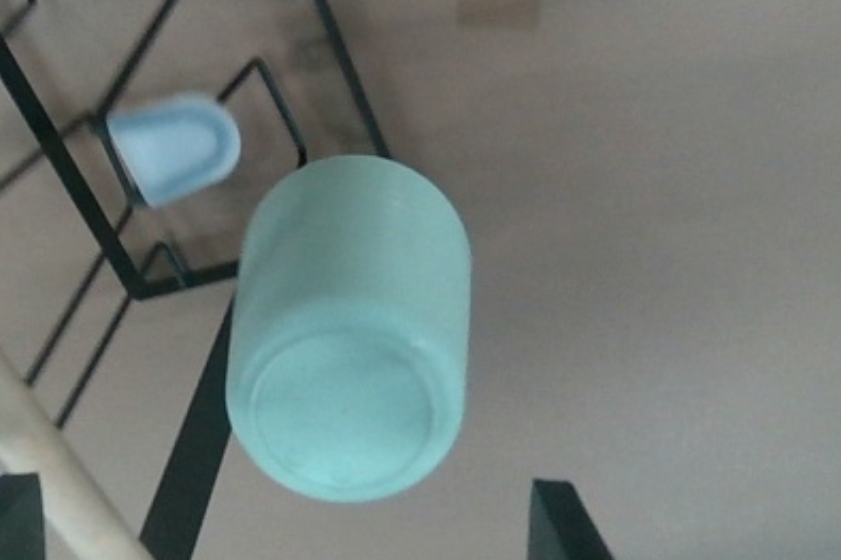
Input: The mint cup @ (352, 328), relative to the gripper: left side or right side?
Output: Right.
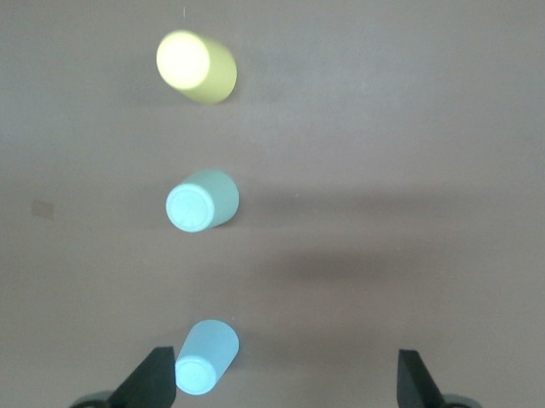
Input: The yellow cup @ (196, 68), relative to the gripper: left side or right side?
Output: Left.
